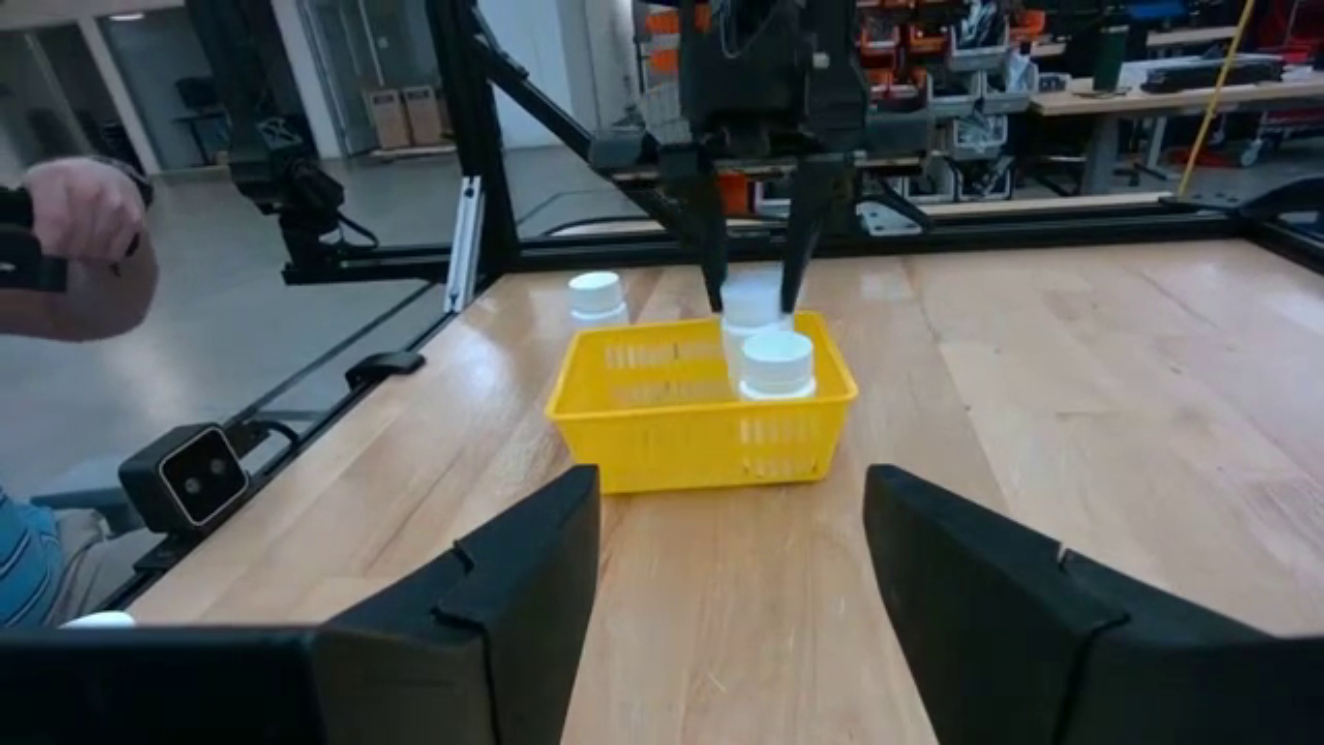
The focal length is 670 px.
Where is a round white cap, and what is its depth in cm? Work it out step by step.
Pixel: (594, 288)
Opposite edges: (572, 296), (621, 288)
Span in the image = sqrt((621 - 572)^2 + (296 - 288)^2) = 50 px
Physical span: about 3.4 cm
Distance from the camera = focal length * physical span / span in the image = 670 * 3.4 / 50 = 45.6 cm
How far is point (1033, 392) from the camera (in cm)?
41.4
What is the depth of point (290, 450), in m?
0.445
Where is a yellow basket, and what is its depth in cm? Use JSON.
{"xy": [650, 416], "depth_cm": 32.3}
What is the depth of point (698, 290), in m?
0.638
